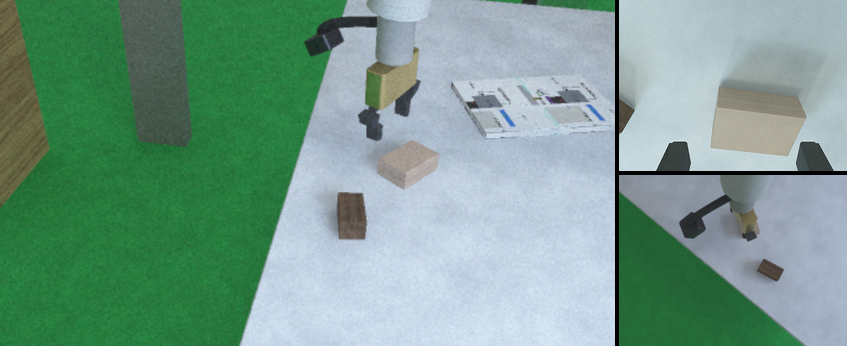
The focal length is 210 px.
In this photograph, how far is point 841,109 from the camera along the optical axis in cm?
19.7

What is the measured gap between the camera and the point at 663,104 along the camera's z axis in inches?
7.57

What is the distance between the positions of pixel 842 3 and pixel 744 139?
0.126 m

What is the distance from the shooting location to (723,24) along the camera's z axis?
15.2cm

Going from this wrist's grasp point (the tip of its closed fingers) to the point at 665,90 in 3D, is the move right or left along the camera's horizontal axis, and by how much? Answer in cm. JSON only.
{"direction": "left", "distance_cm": 6.5}

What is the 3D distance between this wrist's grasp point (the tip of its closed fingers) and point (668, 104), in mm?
99

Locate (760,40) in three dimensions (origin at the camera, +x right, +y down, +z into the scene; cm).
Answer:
(2.1, -3.4, 15.9)

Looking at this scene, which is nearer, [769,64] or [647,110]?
[769,64]

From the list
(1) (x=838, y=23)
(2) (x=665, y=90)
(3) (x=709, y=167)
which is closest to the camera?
(1) (x=838, y=23)

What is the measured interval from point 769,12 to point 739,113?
7.7cm

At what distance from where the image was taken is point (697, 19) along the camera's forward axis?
0.150 meters

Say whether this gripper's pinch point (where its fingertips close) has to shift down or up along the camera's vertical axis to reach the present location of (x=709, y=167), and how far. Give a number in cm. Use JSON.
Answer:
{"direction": "down", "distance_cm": 5.7}

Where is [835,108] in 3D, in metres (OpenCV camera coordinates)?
(0.096, 0.022, 0.197)

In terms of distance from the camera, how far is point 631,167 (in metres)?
0.243

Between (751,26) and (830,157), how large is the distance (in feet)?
0.584

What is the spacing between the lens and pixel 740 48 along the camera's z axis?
0.533 ft

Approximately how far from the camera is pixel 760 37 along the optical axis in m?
0.158

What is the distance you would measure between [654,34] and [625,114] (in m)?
0.078

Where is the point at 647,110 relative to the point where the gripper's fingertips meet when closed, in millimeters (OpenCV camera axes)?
(-86, -15, 75)

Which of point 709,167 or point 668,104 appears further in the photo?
point 709,167

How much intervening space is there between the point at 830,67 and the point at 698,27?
0.111 metres

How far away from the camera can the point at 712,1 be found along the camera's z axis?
0.144 meters

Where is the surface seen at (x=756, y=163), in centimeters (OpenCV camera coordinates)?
(2.6, 8.9, 24.1)

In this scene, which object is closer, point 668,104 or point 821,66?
point 821,66

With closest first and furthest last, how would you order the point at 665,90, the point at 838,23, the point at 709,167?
1. the point at 838,23
2. the point at 665,90
3. the point at 709,167

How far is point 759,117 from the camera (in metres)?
0.164
